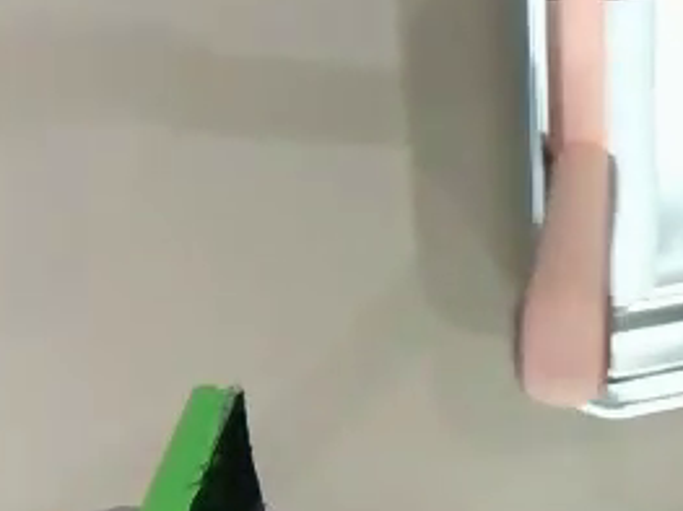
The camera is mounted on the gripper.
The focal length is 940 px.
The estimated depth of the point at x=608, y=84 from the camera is 265 mm.
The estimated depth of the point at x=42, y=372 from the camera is 329 mm.
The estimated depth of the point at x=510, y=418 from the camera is 357 mm.
